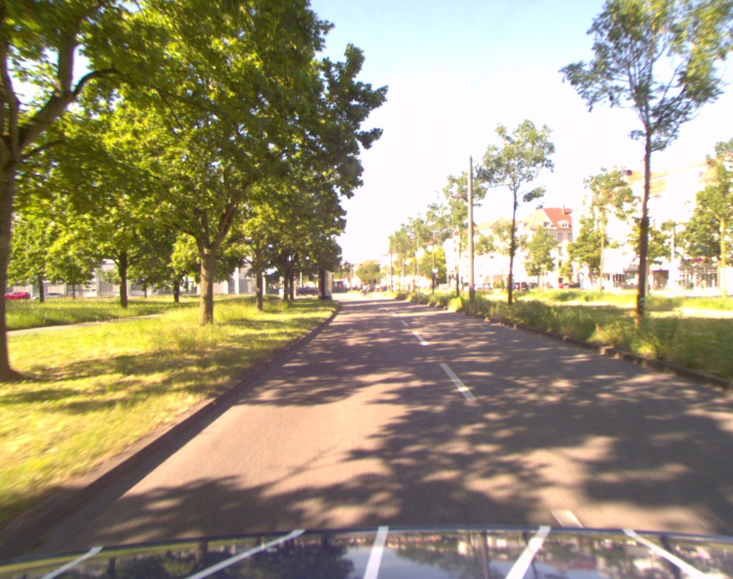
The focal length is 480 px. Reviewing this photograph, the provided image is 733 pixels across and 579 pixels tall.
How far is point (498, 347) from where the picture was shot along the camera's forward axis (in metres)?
11.9

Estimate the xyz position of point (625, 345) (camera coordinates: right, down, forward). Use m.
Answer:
(5.04, 1.08, 9.07)

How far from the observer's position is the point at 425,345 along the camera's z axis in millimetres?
12906

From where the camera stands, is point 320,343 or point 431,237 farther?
point 431,237

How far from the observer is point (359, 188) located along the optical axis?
15.6 meters

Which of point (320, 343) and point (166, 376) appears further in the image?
point (320, 343)

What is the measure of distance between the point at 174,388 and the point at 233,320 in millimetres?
12845

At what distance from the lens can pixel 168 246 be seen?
29.6m

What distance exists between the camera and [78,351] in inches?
477

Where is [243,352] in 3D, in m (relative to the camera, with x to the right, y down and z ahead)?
(-2.74, 1.42, 10.90)

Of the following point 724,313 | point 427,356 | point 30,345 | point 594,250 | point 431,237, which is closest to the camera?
point 427,356

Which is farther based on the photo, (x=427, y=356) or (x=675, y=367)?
(x=427, y=356)

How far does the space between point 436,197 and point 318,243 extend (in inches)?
338

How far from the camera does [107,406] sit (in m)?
6.51

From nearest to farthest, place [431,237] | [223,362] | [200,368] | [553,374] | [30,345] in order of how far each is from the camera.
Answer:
[553,374], [200,368], [223,362], [30,345], [431,237]

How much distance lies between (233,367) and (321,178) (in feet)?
32.9

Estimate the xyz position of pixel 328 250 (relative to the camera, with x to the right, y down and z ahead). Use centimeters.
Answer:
(-258, -276, 3364)

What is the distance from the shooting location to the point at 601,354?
9.46 metres

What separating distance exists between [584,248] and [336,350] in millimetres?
57182

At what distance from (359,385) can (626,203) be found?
89.0 feet

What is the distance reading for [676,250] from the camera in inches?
2300

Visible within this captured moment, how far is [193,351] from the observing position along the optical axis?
10.4m

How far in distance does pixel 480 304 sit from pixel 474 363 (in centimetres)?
1241
